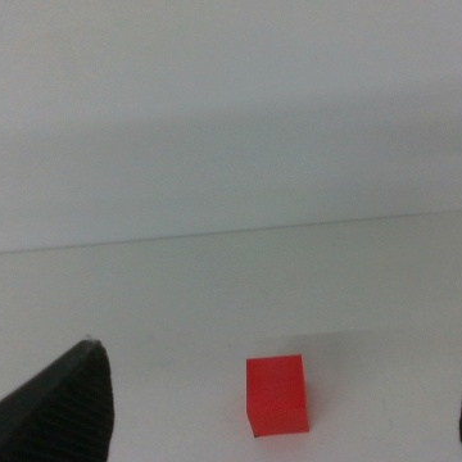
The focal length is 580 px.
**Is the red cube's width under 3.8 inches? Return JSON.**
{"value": true}

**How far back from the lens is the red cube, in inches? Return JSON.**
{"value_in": 19.5}

